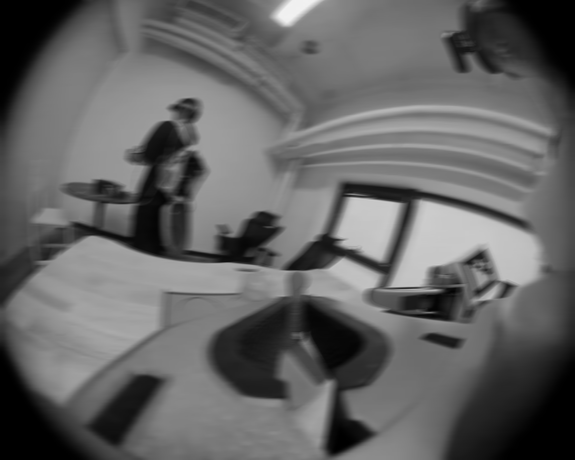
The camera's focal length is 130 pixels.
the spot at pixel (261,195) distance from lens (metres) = 2.25
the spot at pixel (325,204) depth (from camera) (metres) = 1.70
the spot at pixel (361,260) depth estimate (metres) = 1.42
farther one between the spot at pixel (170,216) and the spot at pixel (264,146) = spot at pixel (264,146)
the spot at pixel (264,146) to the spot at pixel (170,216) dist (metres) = 1.80
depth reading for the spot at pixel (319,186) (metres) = 1.78
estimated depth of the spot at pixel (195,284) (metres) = 0.36
